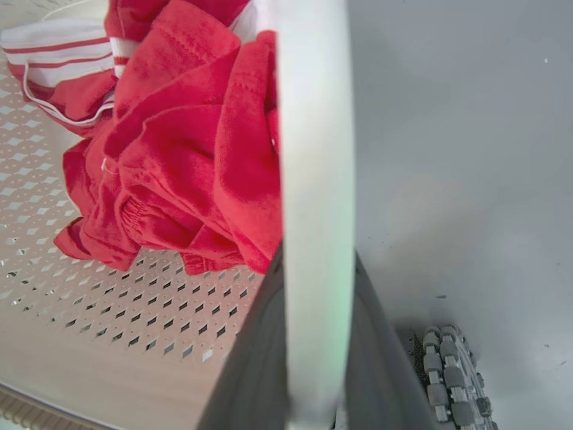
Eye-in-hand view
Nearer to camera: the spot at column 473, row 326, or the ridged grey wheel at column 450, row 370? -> The ridged grey wheel at column 450, row 370 sits closer.
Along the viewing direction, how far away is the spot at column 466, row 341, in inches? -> Somewhere near 18.5 in.
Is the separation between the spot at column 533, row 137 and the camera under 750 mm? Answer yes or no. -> Yes.
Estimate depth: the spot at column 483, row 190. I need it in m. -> About 0.365 m.
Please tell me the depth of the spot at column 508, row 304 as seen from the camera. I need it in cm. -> That's 41.8 cm.
